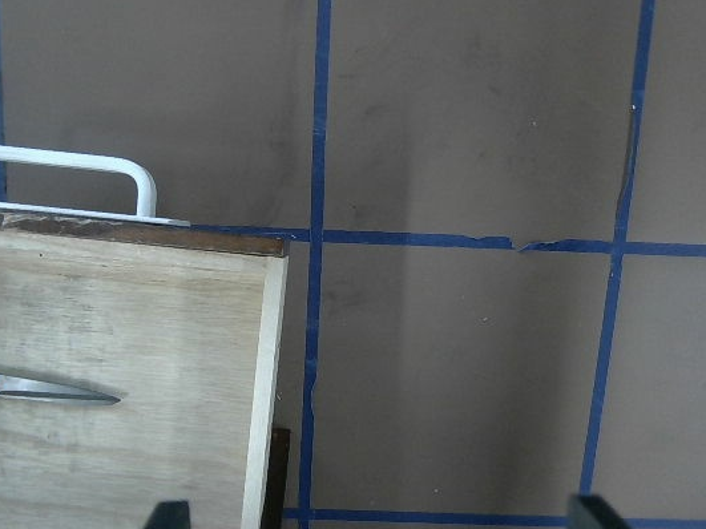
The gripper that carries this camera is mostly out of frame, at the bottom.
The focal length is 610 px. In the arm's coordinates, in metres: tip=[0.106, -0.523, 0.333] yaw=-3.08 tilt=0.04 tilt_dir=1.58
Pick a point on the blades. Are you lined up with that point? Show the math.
Blades: at (33, 388)
Going straight down, the gripper lands at: (345, 301)
Gap right in the picture ≈ -0.191 m
Gap up in the picture ≈ -0.029 m
Picture right, in the arm's axes = (cos(yaw), sin(yaw)) = (cos(-3.08), sin(-3.08)) = (-0.998, -0.062)
Picture up, in the arm's axes = (-sin(yaw), cos(yaw)) = (0.062, -0.998)
Move = gap right × picture right + gap up × picture up = -0.191 × (-0.998, -0.062) + (-0.029) × (0.062, -0.998) = (0.189, 0.041) m
New position = tip + move = (0.106, -0.523) + (0.189, 0.041) = (0.295, -0.482) m
Distance to move = √(0.189² + 0.041²) = 0.193 m
Lined up (within 0.02 m)? 0.193 ≥ 0.02, so no
